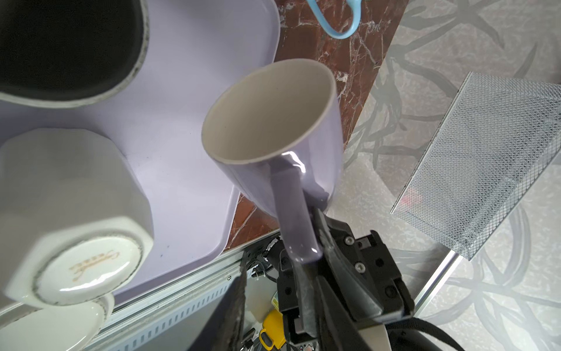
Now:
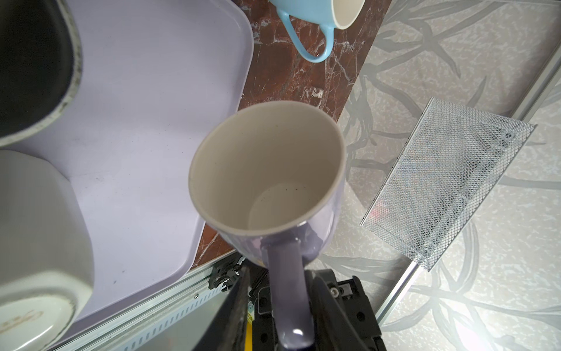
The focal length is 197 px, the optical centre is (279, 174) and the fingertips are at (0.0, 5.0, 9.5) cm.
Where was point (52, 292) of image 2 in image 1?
[126, 235]
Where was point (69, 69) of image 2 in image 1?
[140, 38]
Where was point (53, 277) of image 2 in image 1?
[126, 222]
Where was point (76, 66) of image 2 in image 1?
[145, 35]
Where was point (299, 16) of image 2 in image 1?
out of view
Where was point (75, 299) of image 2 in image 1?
[142, 246]
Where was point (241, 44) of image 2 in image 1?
[268, 27]
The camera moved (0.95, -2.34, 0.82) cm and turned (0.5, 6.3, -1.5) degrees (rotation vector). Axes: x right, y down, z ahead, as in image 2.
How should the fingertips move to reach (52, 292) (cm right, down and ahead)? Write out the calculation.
Match in image 1: (126, 235)
Lens distortion: small
Without the rotation = (126, 235) rotated by (-0.5, -6.3, 1.5) degrees = (86, 238)
Parallax in y = 238 − 292 = -54 px
Pixels from centre = 238 − 174 = 64 px
Depth = (focal length × move down − pixels from centre × move ahead) ÷ parallax = (197 × (-2.34) − 64 × 0.82) ÷ (-54) = (-460.98 − 52.48) ÷ (-54) = -513.46 ÷ (-54) = 9.5 cm
Right of the camera ≈ -11.0 cm
Down from the camera ≈ 5.3 cm
Offset = (right, down, depth) − fingertips = (-11.0, 5.3, 9.5) − (0.0, 5.0, 9.5) = (-11.0, 0.3, 0.0) cm
Between the fingers? no
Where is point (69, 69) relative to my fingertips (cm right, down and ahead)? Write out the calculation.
Match in image 1: (140, 38)
Lens distortion: small, but non-square pixels can throw off triangulation
Depth ≈ 8.1 cm
Right of the camera ≈ -8.7 cm
Down from the camera ≈ -4.1 cm
Offset = (right, down, depth) − fingertips = (-8.7, -4.1, 8.1) − (0.0, 5.0, 9.5) = (-8.7, -9.1, -1.4) cm
Between the fingers? no
